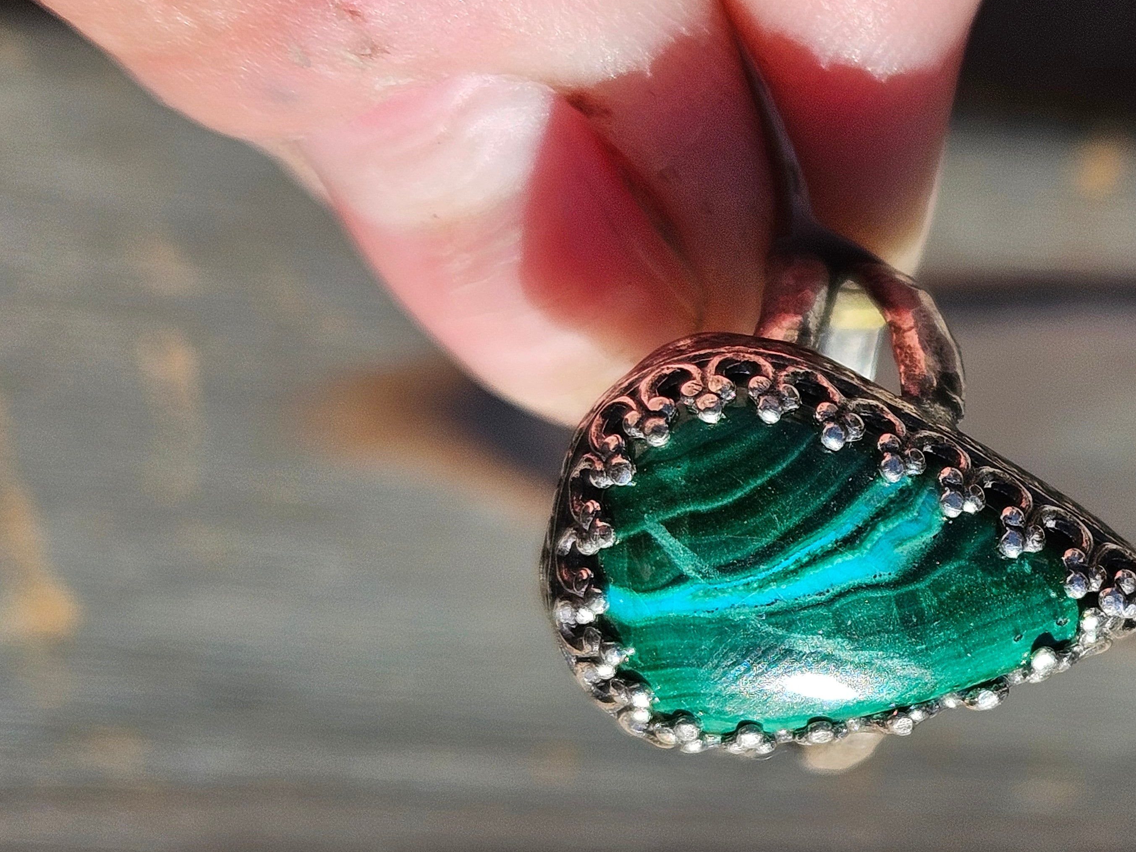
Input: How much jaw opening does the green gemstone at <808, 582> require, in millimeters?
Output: 14mm
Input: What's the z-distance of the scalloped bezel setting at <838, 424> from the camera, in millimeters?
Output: 108mm
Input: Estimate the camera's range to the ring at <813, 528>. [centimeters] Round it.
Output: 11cm
